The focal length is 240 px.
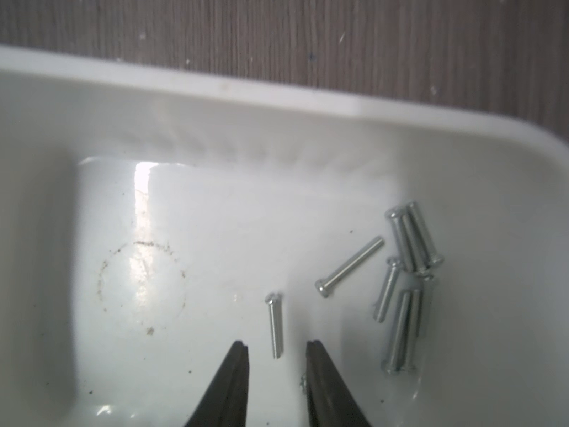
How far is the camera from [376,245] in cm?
13.1

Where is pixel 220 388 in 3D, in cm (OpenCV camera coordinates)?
(-1.8, 4.6, 6.7)

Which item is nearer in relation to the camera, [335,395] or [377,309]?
[335,395]

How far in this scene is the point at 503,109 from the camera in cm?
13.5

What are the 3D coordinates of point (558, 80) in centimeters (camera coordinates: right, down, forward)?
(15.5, -7.0, 13.5)

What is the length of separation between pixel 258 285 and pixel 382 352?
80 millimetres

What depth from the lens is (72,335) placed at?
126 millimetres

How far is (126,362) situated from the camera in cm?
12.8

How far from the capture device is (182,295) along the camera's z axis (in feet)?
0.420

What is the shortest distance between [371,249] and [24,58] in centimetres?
14.6

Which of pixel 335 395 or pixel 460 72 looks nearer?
pixel 335 395

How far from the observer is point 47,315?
126 mm

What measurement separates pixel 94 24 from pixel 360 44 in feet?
0.452

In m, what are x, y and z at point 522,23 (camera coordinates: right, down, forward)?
(0.132, -0.098, 0.133)

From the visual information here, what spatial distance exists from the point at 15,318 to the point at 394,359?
0.659 feet

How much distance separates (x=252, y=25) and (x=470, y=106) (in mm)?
126

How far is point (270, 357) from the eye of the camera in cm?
13.2

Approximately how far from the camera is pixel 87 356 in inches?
4.99

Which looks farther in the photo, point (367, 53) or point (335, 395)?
point (367, 53)

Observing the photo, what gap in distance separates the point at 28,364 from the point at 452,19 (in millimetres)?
282

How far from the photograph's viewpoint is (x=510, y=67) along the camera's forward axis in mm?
134
